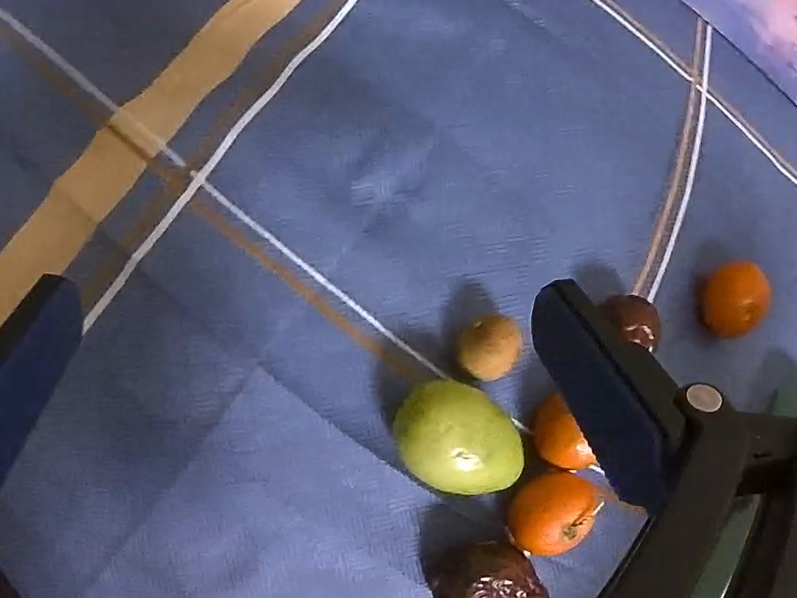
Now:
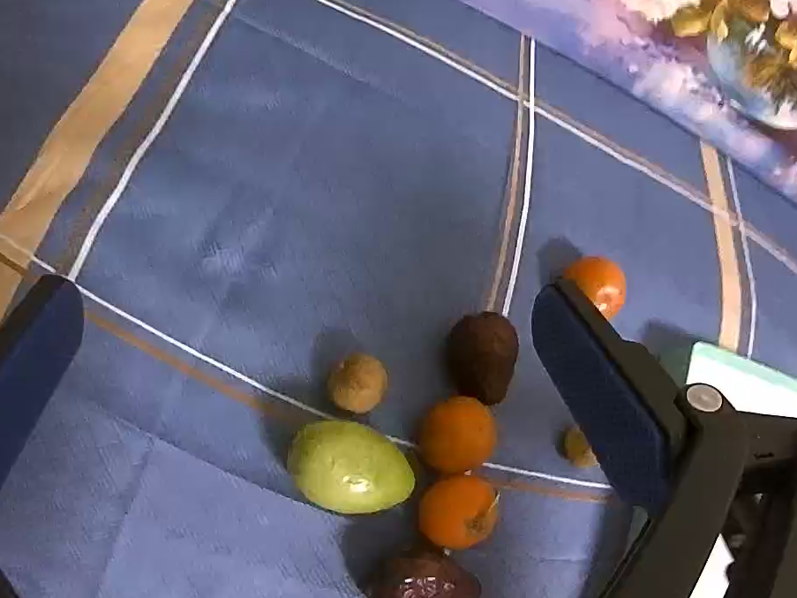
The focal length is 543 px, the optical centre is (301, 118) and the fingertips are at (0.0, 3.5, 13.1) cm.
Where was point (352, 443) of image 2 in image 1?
[472, 412]
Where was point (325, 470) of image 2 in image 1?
[435, 437]
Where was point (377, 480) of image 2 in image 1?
[487, 459]
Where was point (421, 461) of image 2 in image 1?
[533, 448]
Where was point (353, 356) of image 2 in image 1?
[492, 315]
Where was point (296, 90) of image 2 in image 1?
[472, 25]
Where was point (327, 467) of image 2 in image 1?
[438, 434]
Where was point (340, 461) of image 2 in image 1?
[454, 430]
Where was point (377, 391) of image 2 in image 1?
[508, 360]
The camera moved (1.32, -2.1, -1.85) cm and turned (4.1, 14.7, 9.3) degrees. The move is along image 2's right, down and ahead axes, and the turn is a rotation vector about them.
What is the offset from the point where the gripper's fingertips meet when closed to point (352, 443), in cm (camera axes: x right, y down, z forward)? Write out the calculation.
Match in image 1: (472, 412)
Lens distortion: too large to triangulate
Estimated depth: about 17.7 cm
Right of the camera: about 1.9 cm
Down from the camera: about 12.2 cm
From the fingertips = (right, down, depth) - fingertips = (1.9, 12.2, 17.7) - (0.0, 3.5, 13.1) = (1.9, 8.7, 4.6) cm
Is that point where the fingertips would close? no
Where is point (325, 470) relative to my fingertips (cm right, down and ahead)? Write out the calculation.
Match in image 1: (435, 437)
Lens distortion: too large to triangulate
Estimated depth: about 16.9 cm
Right of the camera: about 0.9 cm
Down from the camera: about 12.9 cm
From the fingertips = (right, down, depth) - fingertips = (0.9, 12.9, 16.9) - (0.0, 3.5, 13.1) = (0.9, 9.4, 3.8) cm
Is that point where the fingertips would close? no
